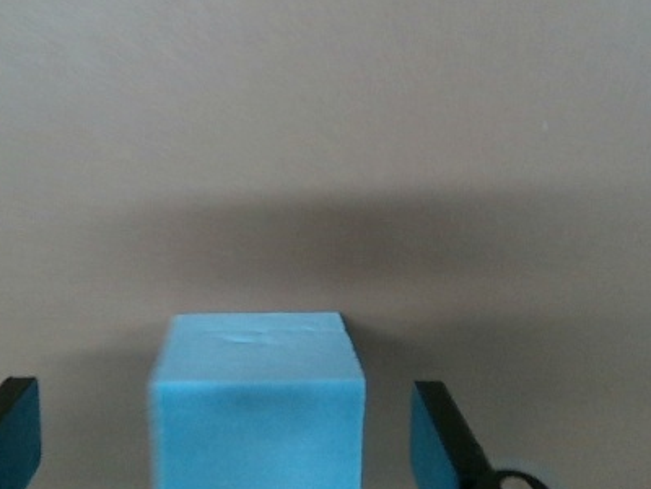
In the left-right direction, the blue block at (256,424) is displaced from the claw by 0.7 cm to the right.
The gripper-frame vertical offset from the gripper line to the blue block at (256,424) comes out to 1.1 cm down.
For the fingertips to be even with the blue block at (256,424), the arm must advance 0.5 cm.
